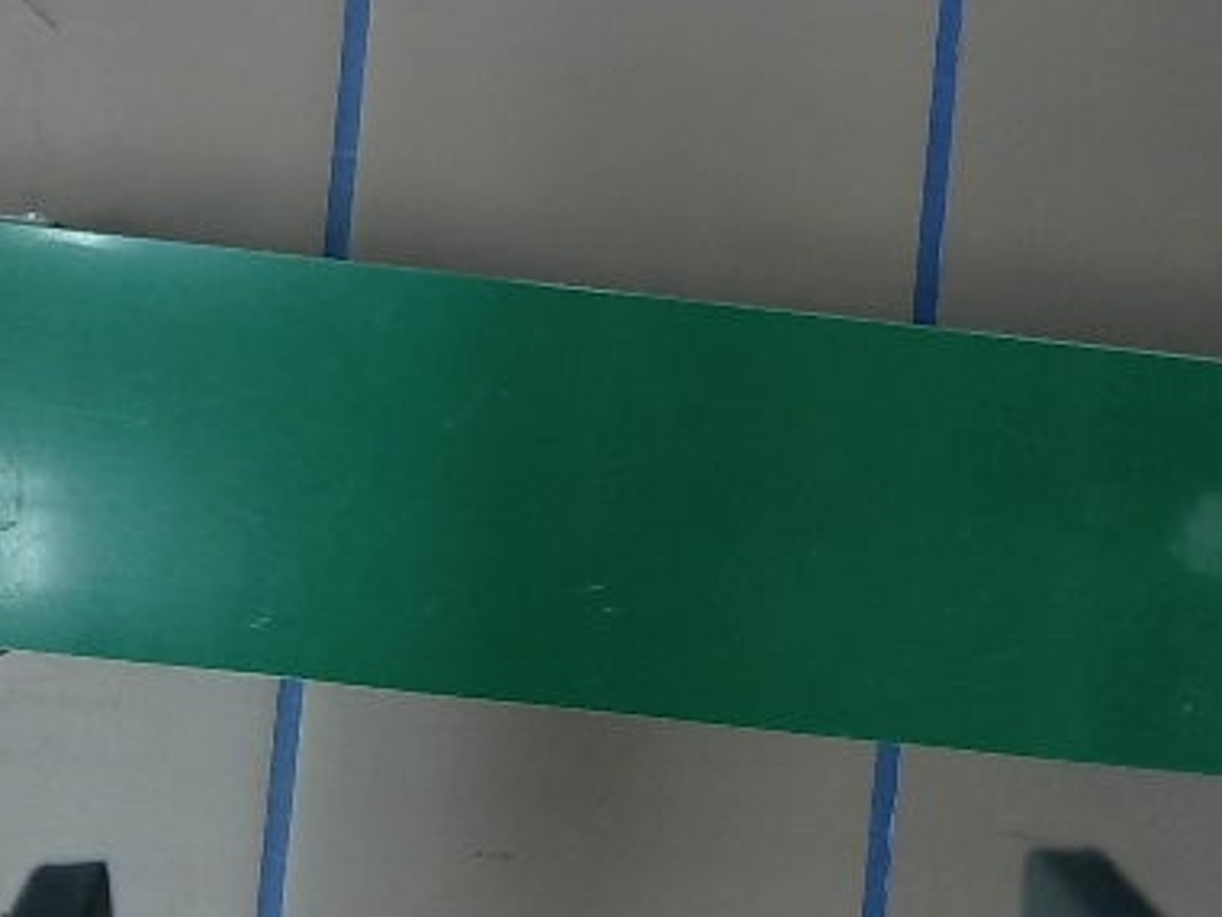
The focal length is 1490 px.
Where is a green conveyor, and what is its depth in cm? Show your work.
Pixel: (14, 439)
Edge pixels: (570, 705), (614, 295)
Apparent size = sqrt((614 - 570)^2 + (705 - 295)^2) = 412 px
True size ≈ 14.6 cm
Depth = focal length * true size / apparent size = 1490 * 14.6 / 412 = 52.8 cm
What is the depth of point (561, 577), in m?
0.53
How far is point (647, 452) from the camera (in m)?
0.53
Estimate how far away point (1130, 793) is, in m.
0.60
